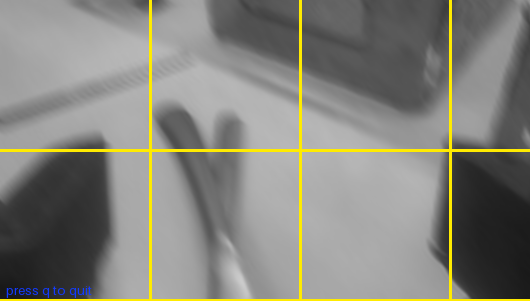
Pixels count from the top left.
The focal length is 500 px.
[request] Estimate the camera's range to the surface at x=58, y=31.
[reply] 35.7cm.
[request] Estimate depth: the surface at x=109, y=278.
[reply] 21.2cm.
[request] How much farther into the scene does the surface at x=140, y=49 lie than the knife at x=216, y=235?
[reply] 11.3cm.
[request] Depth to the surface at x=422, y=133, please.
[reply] 26.2cm.
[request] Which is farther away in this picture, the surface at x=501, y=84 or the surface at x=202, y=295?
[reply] The surface at x=501, y=84.
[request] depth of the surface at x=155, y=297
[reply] 20.6cm.
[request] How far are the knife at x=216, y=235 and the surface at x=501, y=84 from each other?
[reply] 18.0cm.
